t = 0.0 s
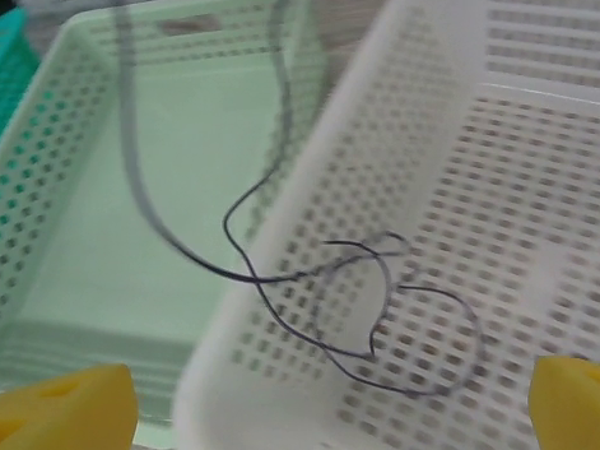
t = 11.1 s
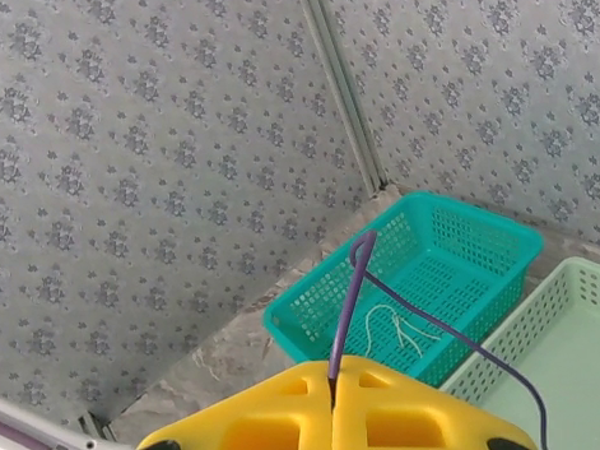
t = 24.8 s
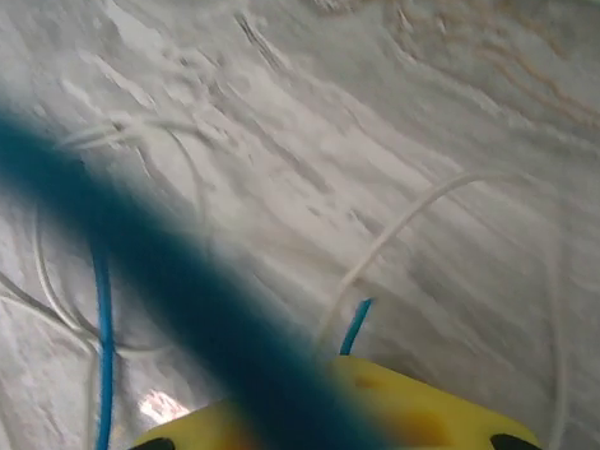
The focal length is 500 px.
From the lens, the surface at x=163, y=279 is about 0.124 metres away.
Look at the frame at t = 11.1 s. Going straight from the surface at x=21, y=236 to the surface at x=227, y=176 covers 0.340 metres.
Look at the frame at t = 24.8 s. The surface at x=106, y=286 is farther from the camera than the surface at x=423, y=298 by 0.026 metres.
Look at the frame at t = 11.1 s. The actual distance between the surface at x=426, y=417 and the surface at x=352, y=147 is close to 1.029 metres.
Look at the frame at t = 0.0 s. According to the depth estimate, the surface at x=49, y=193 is 0.461 metres from the camera.
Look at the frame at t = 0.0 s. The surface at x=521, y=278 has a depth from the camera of 0.304 metres.
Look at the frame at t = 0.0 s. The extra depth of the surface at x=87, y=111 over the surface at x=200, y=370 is 0.249 metres.
